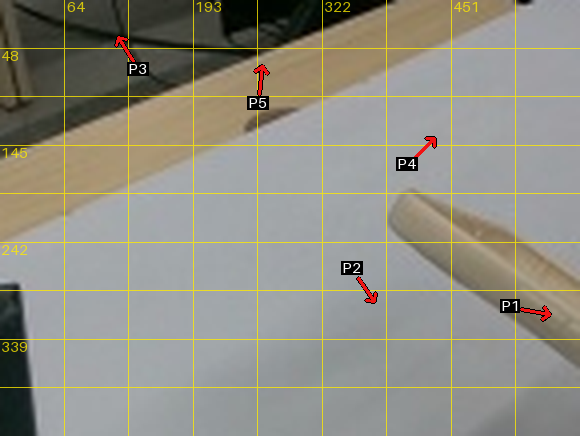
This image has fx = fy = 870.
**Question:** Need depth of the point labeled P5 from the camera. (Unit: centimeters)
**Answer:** 57.7 centimetres

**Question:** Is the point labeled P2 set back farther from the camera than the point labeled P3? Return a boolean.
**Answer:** false

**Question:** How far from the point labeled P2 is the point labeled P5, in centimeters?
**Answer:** 25.2 centimetres

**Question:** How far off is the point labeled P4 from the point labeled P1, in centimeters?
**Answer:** 28.2 centimetres

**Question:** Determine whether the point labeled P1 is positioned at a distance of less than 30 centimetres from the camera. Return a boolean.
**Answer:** true

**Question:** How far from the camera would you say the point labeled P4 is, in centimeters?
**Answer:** 46.9 centimetres

